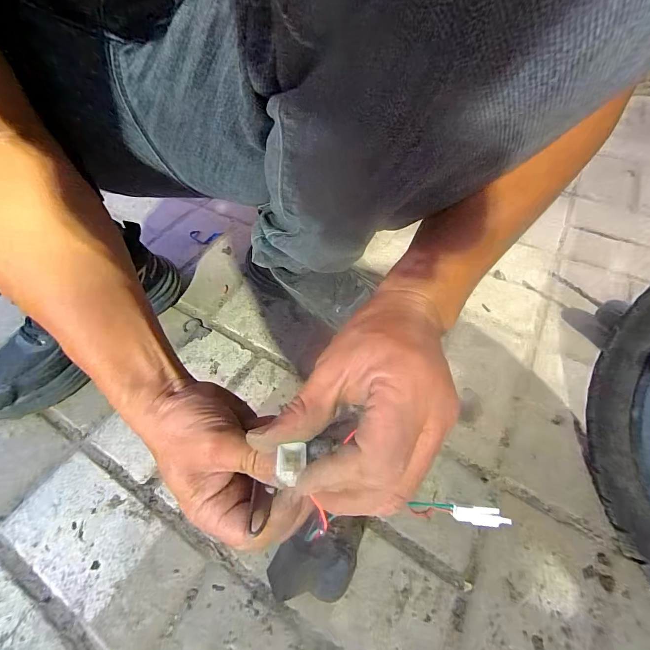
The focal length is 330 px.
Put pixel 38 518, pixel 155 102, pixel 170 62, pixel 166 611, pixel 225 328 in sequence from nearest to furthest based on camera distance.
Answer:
pixel 170 62 < pixel 155 102 < pixel 166 611 < pixel 38 518 < pixel 225 328

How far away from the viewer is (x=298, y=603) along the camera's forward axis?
28.8 centimetres

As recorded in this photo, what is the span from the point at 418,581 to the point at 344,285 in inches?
11.82

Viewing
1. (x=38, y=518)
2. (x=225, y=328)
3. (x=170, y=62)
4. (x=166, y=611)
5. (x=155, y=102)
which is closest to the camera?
(x=170, y=62)

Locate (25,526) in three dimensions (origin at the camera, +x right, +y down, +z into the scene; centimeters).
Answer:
(-29.1, 19.4, 31.5)

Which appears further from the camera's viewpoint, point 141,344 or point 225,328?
point 225,328

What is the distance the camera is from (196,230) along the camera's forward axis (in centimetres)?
58.2

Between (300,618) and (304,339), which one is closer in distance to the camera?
(300,618)

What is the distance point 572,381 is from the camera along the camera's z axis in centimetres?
42.1

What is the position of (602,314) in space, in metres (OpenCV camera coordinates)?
(0.364, -0.015, 0.455)

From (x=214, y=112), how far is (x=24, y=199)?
0.134m

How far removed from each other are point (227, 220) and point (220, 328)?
0.241 m

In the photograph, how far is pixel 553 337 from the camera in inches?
18.16

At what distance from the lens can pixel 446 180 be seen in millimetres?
169

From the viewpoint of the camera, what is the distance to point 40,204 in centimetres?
21.1

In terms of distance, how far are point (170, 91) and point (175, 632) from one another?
1.372ft

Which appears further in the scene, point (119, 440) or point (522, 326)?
point (522, 326)

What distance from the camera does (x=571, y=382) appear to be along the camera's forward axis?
16.50 inches

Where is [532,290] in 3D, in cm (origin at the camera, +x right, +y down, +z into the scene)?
(31.2, -5.4, 51.6)

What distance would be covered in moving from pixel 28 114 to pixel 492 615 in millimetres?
521

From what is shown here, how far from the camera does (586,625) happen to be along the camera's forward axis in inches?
11.13

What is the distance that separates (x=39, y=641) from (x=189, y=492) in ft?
0.760

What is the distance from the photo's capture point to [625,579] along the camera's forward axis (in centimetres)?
30.0
